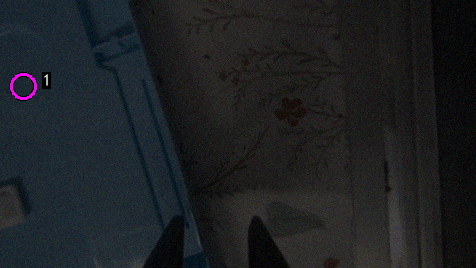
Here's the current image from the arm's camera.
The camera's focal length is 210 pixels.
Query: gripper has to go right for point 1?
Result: No
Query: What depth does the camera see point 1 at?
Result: 10.4 centimeters
